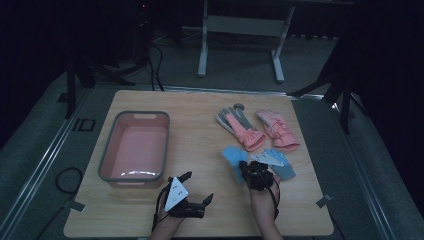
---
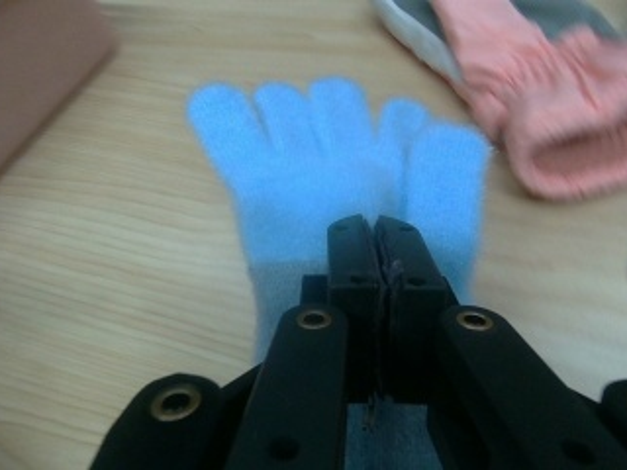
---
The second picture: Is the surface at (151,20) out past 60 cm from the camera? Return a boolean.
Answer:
false
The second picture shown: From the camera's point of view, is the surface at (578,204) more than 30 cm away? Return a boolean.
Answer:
false
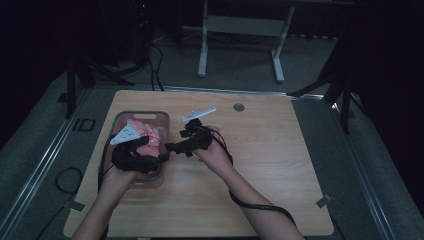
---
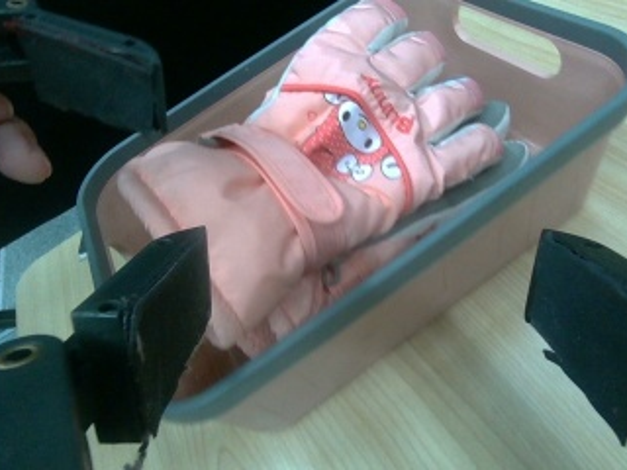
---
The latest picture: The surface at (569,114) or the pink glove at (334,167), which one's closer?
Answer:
The pink glove at (334,167).
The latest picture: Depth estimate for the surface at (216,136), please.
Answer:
The surface at (216,136) sits about 17.2 cm away.
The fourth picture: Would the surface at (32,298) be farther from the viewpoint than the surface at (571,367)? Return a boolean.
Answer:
true
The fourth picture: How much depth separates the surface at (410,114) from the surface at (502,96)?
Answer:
I'd say 7.9 cm.
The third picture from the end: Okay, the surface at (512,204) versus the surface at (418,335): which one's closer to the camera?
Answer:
The surface at (418,335).
